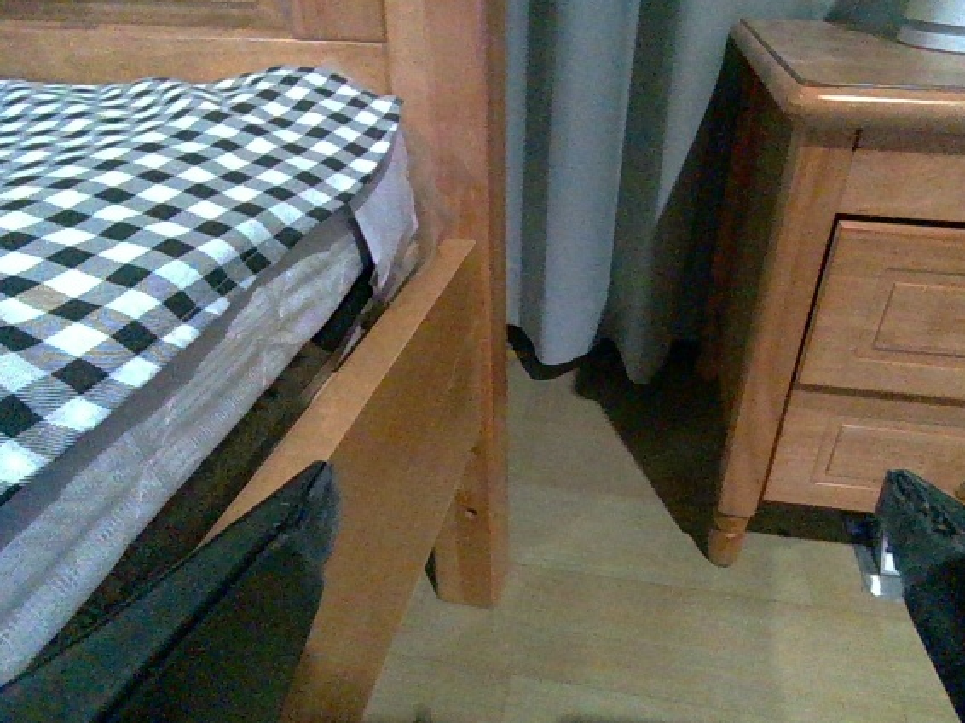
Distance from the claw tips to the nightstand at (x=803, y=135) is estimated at 41.3 cm.
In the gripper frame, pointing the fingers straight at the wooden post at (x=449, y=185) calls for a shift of 6.9 cm left and 5.6 cm down.
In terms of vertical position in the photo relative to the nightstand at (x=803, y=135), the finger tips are further down.
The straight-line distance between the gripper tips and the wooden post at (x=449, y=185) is 35.8 cm.
